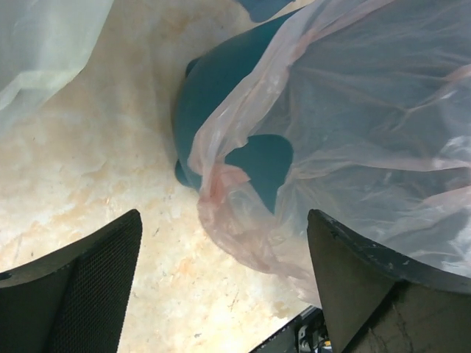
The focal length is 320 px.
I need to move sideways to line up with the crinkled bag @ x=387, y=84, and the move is 76 millimeters to the right.
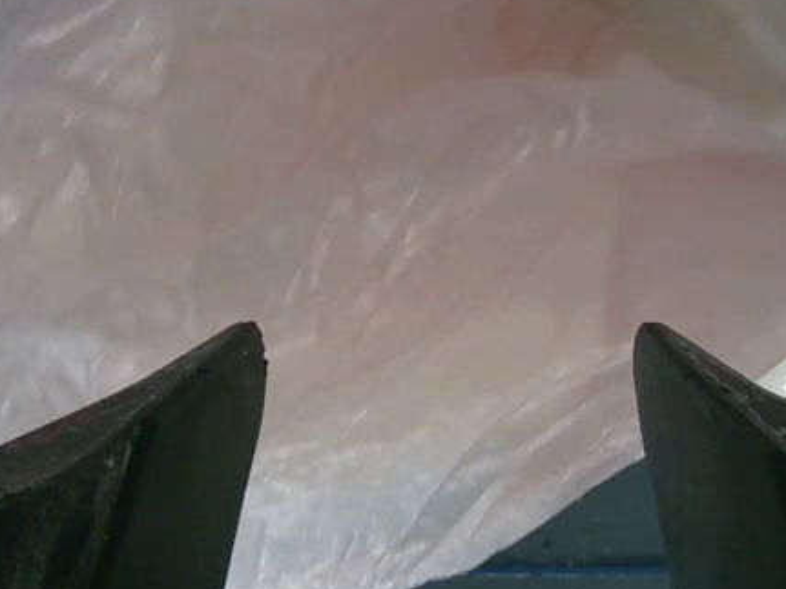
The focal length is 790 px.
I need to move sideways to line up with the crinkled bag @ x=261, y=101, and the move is 61 millimeters to the left.
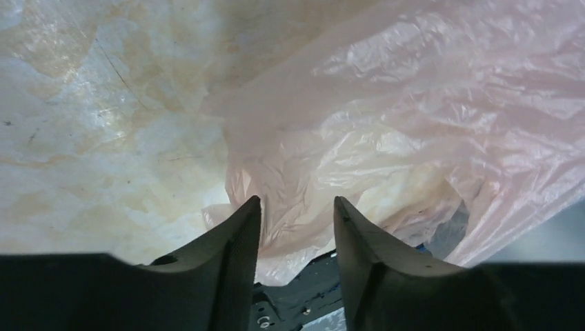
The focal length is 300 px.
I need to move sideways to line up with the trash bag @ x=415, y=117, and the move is 83 millimeters to the right.
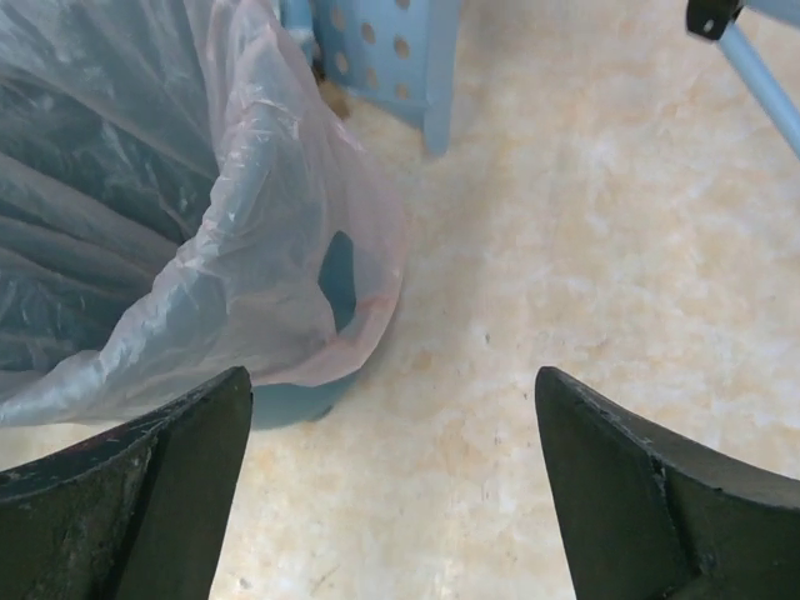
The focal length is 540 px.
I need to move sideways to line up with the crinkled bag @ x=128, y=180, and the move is 189 millimeters to the left.
